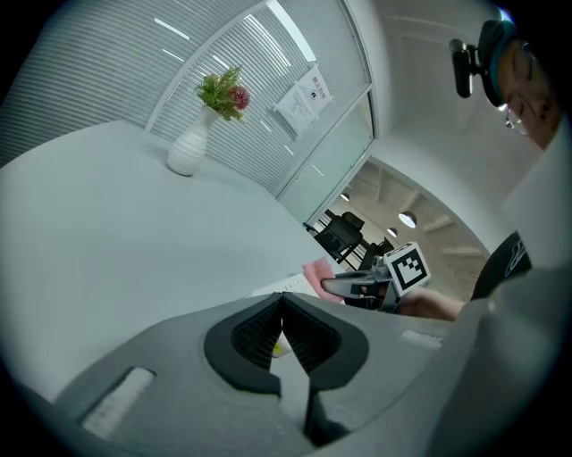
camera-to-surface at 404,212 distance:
108.1 inches
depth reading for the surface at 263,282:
8.5 inches
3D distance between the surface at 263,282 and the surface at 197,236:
5.3 inches
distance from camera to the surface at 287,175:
48.3 inches
